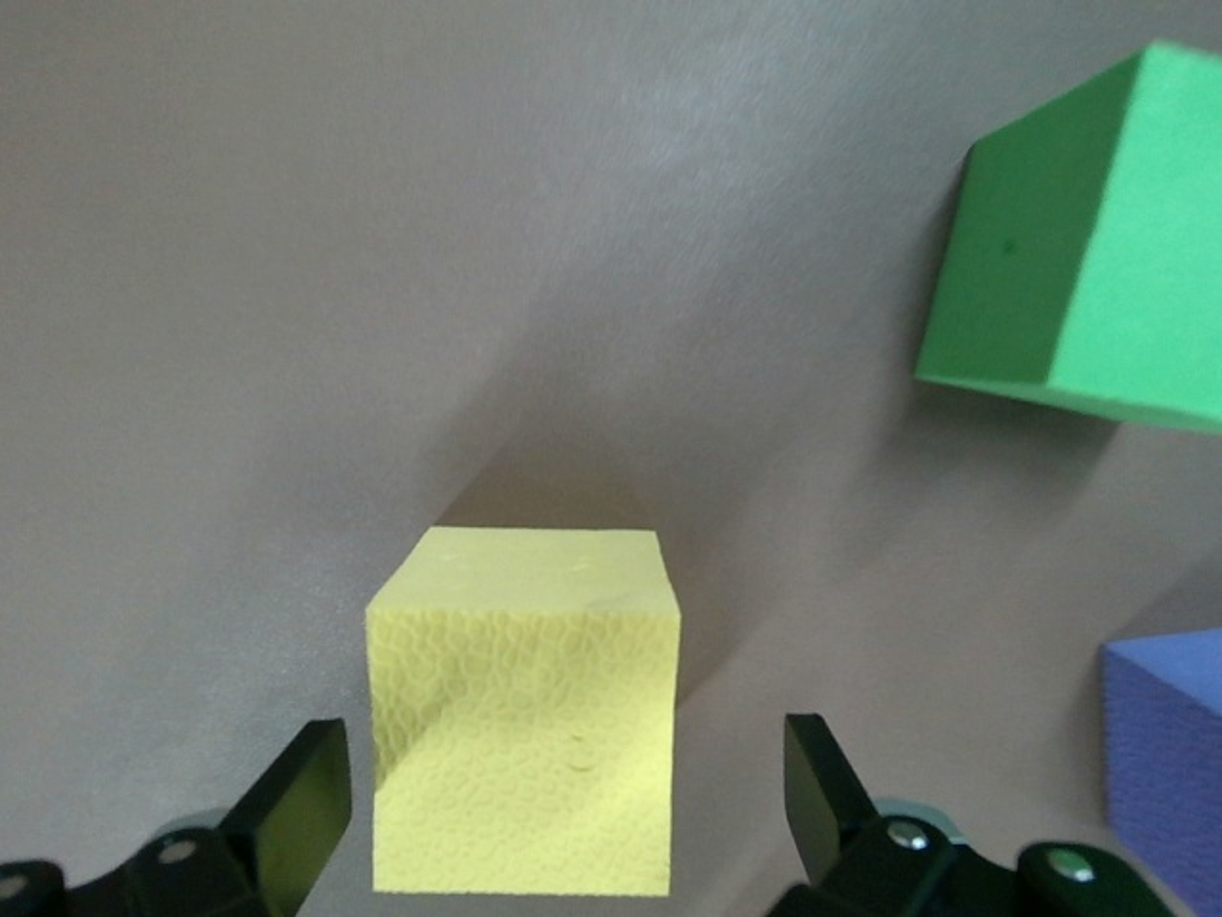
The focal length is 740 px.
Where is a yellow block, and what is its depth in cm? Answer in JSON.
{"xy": [524, 644], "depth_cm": 13.8}
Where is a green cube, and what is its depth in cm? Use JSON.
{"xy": [1079, 285], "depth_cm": 13.3}
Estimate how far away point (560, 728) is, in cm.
14.1
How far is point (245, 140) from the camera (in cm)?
18.2
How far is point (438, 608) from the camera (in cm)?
13.8
